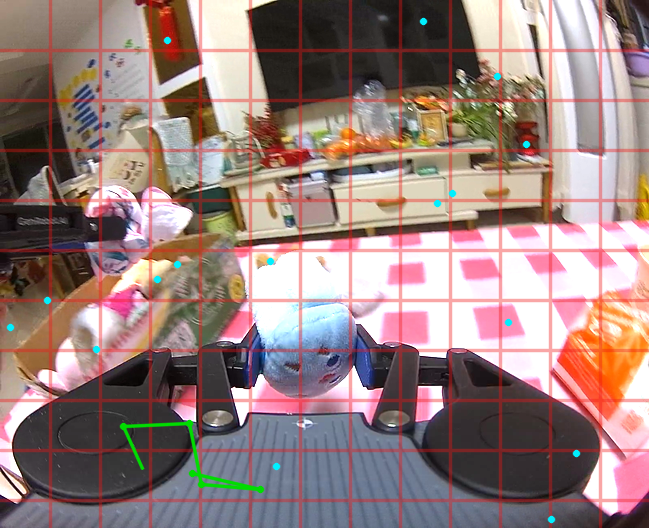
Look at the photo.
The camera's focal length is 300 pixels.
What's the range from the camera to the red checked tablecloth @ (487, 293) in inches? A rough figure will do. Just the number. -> 13
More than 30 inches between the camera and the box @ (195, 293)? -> Nope
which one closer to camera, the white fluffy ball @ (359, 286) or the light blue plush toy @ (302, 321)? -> light blue plush toy
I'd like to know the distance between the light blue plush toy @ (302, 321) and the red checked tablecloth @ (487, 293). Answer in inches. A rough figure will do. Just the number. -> 12
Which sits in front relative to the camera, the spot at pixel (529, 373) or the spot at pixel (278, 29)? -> spot at pixel (529, 373)
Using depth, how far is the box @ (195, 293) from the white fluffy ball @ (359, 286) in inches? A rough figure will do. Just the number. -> 7
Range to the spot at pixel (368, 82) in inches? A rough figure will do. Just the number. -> 53
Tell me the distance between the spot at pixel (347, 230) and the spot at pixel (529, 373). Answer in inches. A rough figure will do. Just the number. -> 55
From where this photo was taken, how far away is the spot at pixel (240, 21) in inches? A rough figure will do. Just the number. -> 53
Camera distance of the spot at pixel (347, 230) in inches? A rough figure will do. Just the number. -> 62
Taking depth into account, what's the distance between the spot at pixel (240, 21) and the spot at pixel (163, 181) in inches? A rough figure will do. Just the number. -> 41
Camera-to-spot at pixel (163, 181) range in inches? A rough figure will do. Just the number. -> 58
